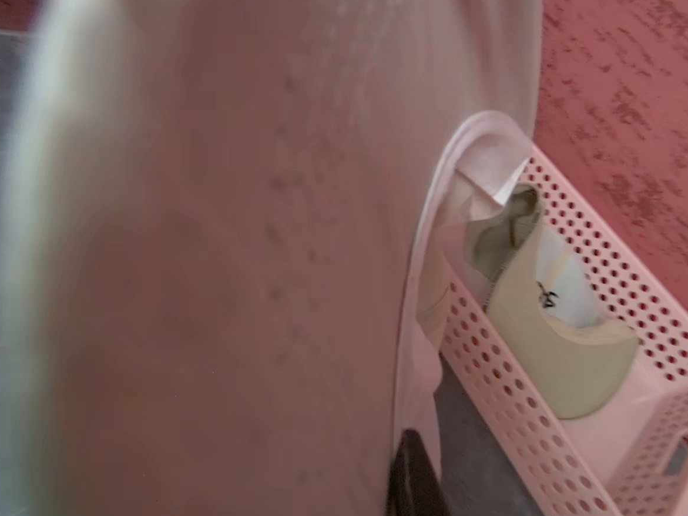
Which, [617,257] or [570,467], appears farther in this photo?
[617,257]

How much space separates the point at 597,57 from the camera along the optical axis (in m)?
0.45

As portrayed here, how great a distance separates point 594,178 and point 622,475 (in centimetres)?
31.3

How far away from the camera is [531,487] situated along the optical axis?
0.33 m

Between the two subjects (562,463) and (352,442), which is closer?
(352,442)

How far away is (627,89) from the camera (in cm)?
42.4

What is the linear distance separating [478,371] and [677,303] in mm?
258

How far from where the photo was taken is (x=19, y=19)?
484 mm

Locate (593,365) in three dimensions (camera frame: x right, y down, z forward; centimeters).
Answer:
(25.2, 10.0, 38.6)

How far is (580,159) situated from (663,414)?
291 mm

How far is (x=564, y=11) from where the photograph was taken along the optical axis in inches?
18.52

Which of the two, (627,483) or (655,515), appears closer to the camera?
(655,515)

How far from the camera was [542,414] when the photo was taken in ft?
0.97

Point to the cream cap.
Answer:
[219, 251]

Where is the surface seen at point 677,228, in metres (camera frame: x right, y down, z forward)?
(0.371, -0.031, 0.406)

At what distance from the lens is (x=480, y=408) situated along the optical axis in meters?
0.36

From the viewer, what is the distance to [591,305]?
0.45 metres

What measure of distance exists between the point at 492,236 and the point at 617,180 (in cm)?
18.1
